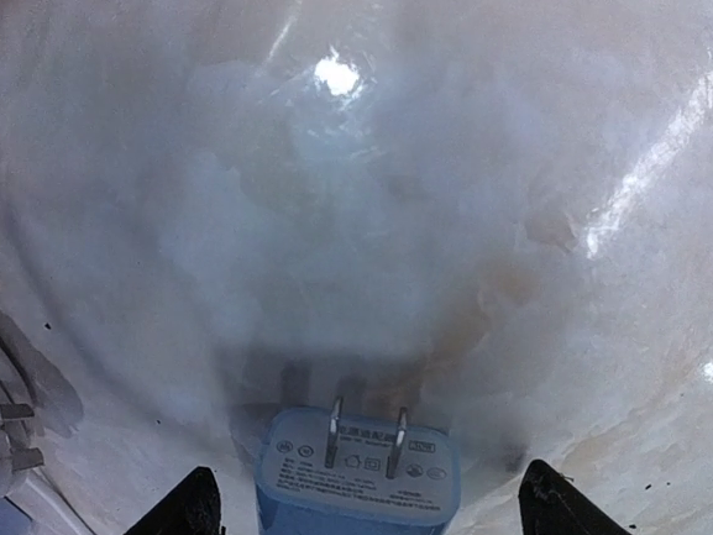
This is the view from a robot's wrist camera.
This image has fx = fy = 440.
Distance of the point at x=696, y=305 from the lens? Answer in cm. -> ~7.2 cm
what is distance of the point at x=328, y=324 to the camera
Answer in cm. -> ~8.6 cm
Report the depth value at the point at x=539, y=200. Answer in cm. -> ~6.9 cm
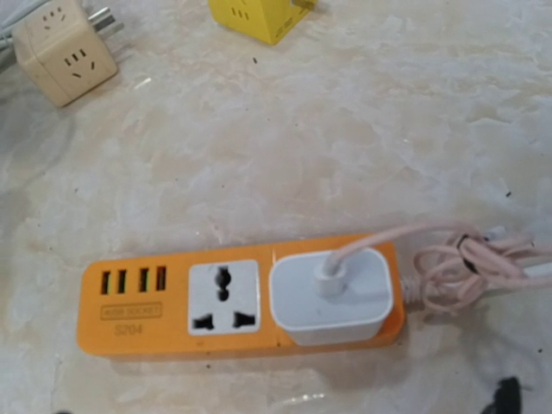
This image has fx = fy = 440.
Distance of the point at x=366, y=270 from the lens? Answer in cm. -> ~15.1 cm
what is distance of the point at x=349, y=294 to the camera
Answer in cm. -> ~14.9 cm
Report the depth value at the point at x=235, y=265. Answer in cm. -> ~20.6 cm
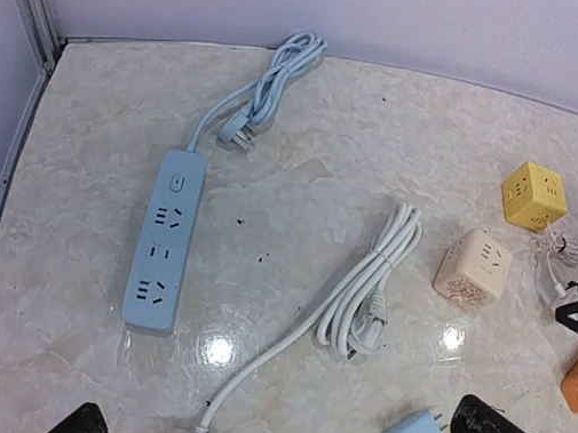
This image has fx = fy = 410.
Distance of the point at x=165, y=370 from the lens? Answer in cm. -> ~31.6 cm
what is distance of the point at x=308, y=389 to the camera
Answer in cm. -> ~33.1 cm
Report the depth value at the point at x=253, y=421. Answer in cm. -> ~31.0 cm
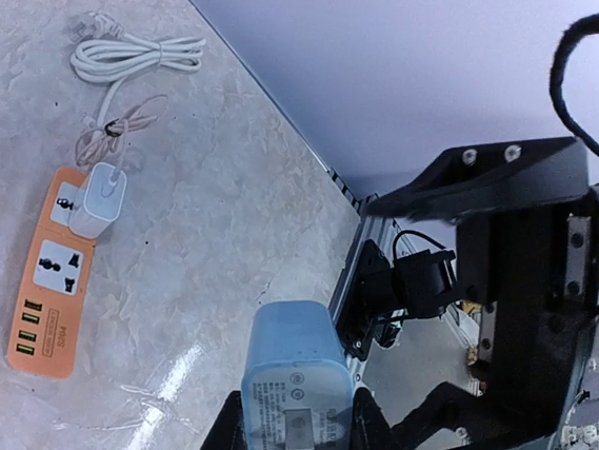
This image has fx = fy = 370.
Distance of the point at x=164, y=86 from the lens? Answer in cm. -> ~39.3 cm
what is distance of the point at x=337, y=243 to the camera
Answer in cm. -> ~55.1 cm
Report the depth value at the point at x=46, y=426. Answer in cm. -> ~20.2 cm
